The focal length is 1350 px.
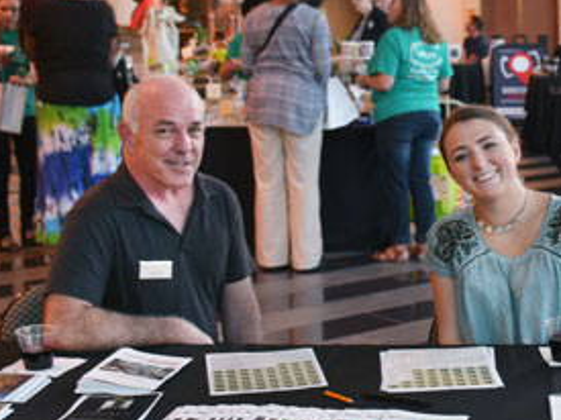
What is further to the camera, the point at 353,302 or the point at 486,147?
the point at 353,302

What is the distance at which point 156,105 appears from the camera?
118 inches

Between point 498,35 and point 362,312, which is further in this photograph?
point 498,35

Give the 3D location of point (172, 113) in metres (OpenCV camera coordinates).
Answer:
(-0.23, -0.21, 2.97)

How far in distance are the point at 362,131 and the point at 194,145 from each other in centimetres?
412

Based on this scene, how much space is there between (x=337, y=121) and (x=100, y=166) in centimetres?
133

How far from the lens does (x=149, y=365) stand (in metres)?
2.45

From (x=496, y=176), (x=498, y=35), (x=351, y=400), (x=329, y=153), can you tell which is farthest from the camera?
(x=498, y=35)

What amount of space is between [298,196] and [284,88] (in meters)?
0.57

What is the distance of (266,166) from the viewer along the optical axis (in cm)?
673

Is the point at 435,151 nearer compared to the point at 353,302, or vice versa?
the point at 353,302

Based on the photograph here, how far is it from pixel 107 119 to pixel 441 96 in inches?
76.0

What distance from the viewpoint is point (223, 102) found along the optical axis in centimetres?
712

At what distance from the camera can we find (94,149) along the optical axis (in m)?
7.24

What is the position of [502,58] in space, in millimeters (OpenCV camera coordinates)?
(2358, -1613, 14269)

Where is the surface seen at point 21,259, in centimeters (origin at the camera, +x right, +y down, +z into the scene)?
(-137, 27, 729)

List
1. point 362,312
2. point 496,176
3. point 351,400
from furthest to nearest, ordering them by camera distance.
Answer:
point 362,312
point 496,176
point 351,400

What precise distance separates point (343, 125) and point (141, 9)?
10.0 ft

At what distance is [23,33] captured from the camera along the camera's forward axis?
7.05m

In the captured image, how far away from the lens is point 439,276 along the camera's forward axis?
114 inches

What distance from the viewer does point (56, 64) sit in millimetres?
6948

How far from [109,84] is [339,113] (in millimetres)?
1242

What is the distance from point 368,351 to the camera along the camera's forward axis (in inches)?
98.3
